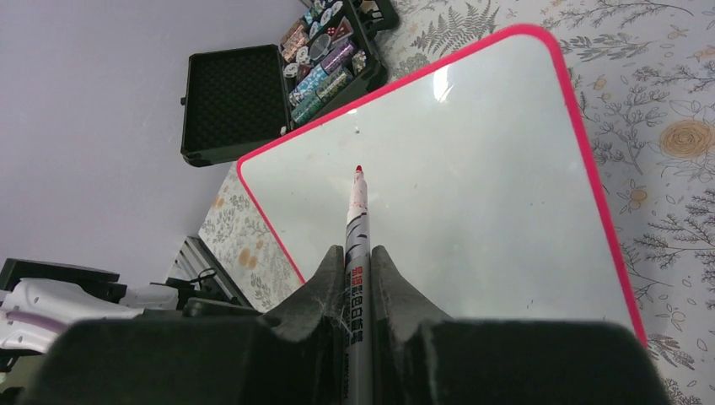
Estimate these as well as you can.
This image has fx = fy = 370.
[request] At what distance from the camera does the surface at (x=175, y=22) appear?
[reply] Around 81.6 centimeters.
[request] How far from the camera would you say the surface at (x=72, y=143) is?
[reply] Depth: 77.3 centimeters.
[request] Give the depth of the surface at (x=400, y=304) relative to the camera.
[reply] The camera is 8.4 centimeters from the surface at (x=400, y=304).
[request] Find the distance between the surface at (x=79, y=25) and the camera.
[reply] I'd say 71.7 centimeters.
[request] Depth of the surface at (x=319, y=91) from the viewer?
[reply] It's 66.6 centimeters away.
[request] I'm trying to figure out if the surface at (x=198, y=255) or the surface at (x=421, y=40) is closer to the camera. Which?
[reply] The surface at (x=421, y=40), I think.
[request] Distance between the surface at (x=175, y=22) and the surface at (x=198, y=255) please
[reply] About 54.9 centimeters apart.
[request] The surface at (x=319, y=91) from the surface at (x=72, y=143), distance?
[reply] roughly 55.9 centimeters
